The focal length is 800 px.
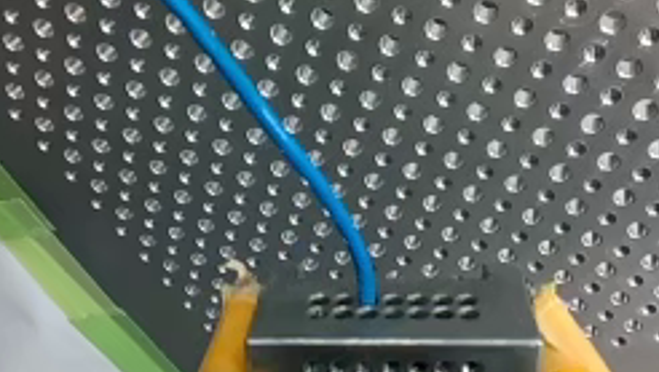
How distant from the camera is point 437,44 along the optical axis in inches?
12.11

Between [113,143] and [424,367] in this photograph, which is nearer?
[424,367]

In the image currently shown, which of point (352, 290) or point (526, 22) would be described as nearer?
point (352, 290)

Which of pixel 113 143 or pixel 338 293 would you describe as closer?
pixel 338 293

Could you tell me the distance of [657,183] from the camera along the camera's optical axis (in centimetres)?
32.2

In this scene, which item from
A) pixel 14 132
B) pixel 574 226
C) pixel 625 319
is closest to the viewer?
pixel 574 226

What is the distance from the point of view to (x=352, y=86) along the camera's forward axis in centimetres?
33.2

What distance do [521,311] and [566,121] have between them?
0.722ft

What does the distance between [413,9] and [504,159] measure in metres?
0.077

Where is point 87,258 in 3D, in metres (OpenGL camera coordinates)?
(-0.135, -0.041, -0.461)

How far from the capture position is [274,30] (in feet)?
1.071

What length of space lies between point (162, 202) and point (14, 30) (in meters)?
0.104

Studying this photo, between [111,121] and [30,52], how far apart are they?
4.5 centimetres

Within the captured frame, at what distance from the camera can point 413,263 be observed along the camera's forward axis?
0.392 metres

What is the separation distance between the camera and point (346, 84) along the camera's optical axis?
332mm

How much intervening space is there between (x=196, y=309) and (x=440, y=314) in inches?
14.57

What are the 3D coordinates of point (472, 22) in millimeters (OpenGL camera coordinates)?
(53, 61, -298)

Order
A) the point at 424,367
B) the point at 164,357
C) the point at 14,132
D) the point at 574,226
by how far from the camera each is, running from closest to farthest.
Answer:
1. the point at 424,367
2. the point at 574,226
3. the point at 14,132
4. the point at 164,357

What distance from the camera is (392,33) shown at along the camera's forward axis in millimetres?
310

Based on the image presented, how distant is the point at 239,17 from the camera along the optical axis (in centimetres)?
32.5

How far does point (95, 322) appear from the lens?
501 millimetres

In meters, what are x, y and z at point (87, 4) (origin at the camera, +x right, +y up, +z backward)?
(-0.099, 0.075, -0.342)

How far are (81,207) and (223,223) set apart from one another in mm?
79
